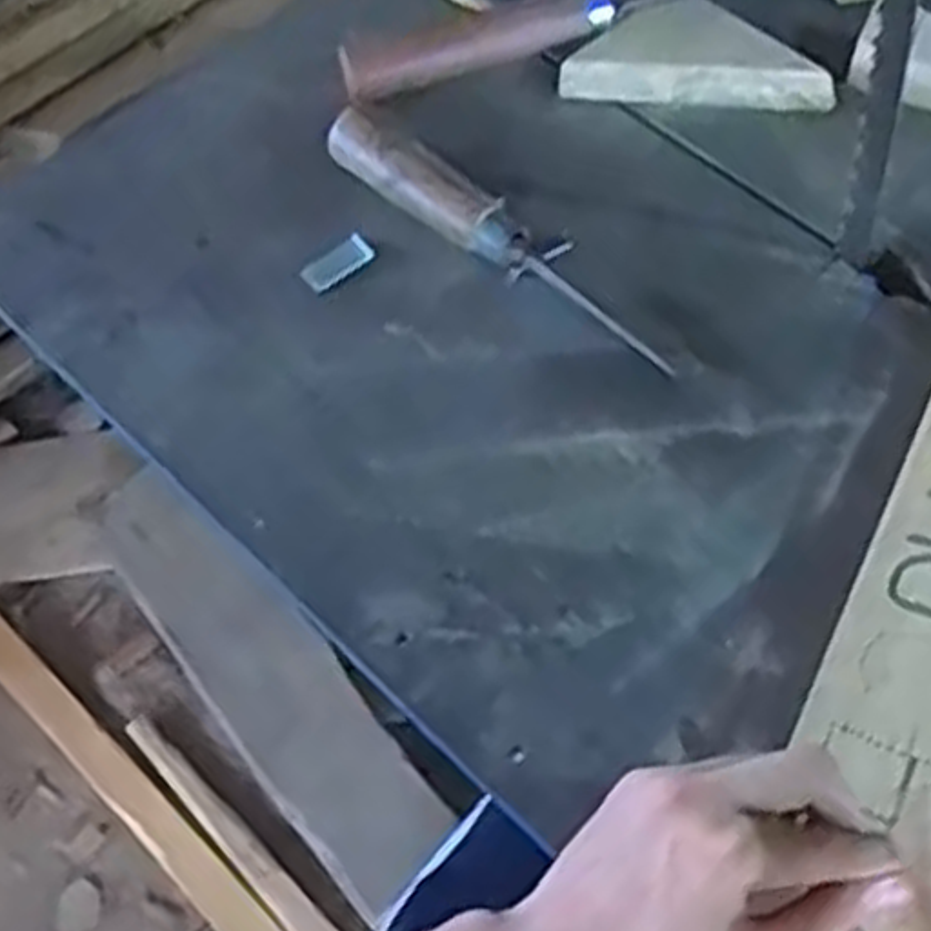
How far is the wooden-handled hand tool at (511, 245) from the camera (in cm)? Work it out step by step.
Edge pixels: (327, 131), (675, 370)
Physical size parallel to the image plane ~ 21.0 cm
Size in pixels = sqrt((675 - 327)**2 + (370 - 131)**2) = 422 px
Focal length ~ 1280 px
Depth = focal length * physical size / size in pixels = 1280 * 21.0 / 422 = 63.7 cm
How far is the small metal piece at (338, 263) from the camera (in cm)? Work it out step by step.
Edge pixels: (307, 286), (370, 243)
Physical size parallel to the image plane ~ 3.9 cm
Size in pixels = sqrt((370 - 307)**2 + (286 - 243)**2) = 76 px
Depth = focal length * physical size / size in pixels = 1280 * 3.9 / 76 = 65.7 cm
